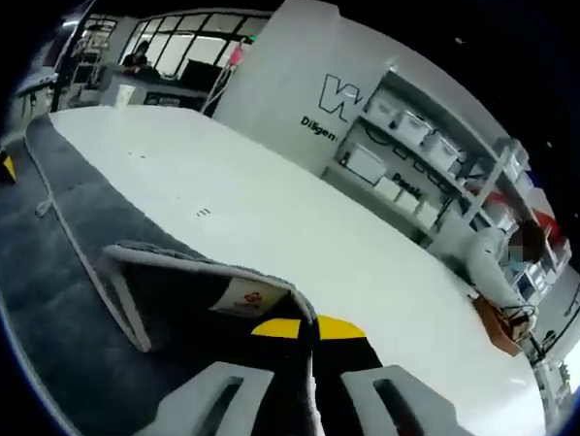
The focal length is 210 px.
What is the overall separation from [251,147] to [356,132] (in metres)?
1.860

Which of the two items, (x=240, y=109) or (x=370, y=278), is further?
(x=240, y=109)

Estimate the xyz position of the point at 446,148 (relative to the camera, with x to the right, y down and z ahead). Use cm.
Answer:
(141.2, -65.1, 139.7)

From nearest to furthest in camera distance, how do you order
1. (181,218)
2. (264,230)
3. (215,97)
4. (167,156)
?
(181,218), (264,230), (167,156), (215,97)

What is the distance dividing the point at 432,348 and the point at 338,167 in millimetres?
1829

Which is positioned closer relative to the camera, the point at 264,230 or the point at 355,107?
the point at 264,230

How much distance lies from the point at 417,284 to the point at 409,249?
0.810 feet

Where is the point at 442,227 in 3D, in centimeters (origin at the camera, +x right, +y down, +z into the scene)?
(92.9, 5.6, 100.7)

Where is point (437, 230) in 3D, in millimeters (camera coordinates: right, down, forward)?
(1753, 144, 1994)

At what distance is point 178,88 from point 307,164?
1.829 meters

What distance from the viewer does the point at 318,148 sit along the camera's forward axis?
237.2cm

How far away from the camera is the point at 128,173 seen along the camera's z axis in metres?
0.260

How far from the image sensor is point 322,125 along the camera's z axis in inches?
89.60

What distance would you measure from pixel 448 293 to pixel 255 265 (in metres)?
0.623

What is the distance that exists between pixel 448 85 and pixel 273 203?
9.060 feet

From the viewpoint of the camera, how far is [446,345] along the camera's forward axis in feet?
0.852

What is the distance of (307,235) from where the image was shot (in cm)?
38.1

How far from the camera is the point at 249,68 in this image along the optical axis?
6.937 ft

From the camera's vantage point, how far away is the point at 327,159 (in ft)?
7.796

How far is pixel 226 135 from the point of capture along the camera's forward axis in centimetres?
71.9

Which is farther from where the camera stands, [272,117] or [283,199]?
[272,117]

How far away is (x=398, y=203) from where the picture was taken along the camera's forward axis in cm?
194.7

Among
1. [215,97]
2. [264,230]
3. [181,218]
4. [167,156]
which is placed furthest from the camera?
[215,97]
